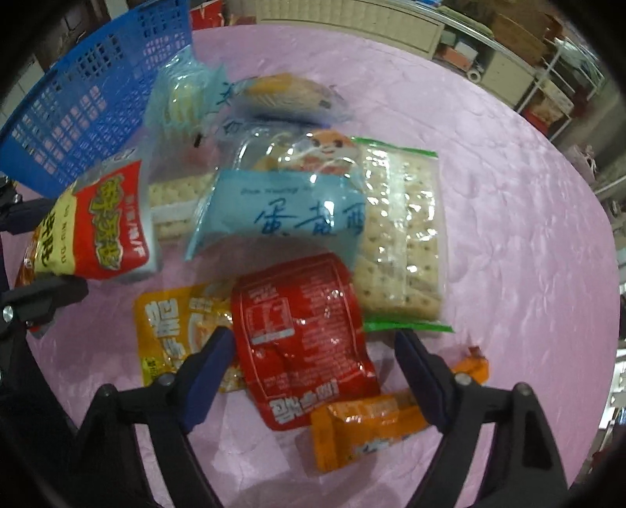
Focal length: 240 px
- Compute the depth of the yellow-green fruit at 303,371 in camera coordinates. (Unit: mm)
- No yellow-green fruit visible.
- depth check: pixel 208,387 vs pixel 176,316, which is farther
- Pixel 176,316.
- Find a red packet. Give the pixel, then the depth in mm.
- 305,336, 108 mm
